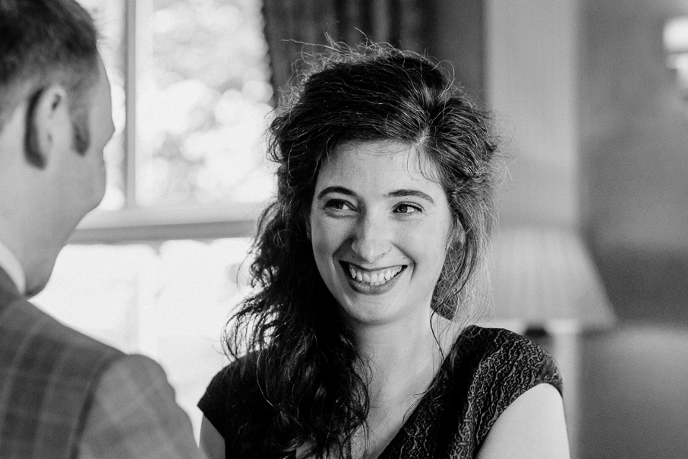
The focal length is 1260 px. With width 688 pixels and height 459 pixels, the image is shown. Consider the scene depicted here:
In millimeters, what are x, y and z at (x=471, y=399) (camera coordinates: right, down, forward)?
(175, 234, 1728)

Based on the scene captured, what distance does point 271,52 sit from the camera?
489 centimetres

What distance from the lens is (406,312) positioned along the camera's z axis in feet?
6.01

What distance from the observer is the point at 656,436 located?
14.0 ft

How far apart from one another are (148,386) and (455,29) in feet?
12.3

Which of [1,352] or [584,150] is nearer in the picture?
[1,352]

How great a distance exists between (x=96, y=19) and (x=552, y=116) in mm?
3269

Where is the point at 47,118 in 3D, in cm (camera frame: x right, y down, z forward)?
(-27, -10, 117)

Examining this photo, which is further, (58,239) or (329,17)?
(329,17)

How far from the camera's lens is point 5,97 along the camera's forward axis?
1155 millimetres

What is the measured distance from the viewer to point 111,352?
1.10 metres

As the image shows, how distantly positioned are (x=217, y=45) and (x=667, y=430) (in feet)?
8.56

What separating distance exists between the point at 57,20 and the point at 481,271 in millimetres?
987

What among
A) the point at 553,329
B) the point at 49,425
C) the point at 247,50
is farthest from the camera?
the point at 247,50

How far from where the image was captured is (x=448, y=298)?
197 centimetres

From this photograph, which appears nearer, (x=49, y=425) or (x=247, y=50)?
(x=49, y=425)

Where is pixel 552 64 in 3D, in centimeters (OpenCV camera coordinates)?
(74, -59, 445)

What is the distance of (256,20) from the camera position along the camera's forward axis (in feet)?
18.0

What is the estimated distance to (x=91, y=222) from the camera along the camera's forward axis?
5.79 metres

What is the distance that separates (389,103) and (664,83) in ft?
8.98

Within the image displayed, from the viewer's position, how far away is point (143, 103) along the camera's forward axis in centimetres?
578

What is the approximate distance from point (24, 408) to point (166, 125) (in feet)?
15.4

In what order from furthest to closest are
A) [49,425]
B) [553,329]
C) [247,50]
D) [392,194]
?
[247,50], [553,329], [392,194], [49,425]
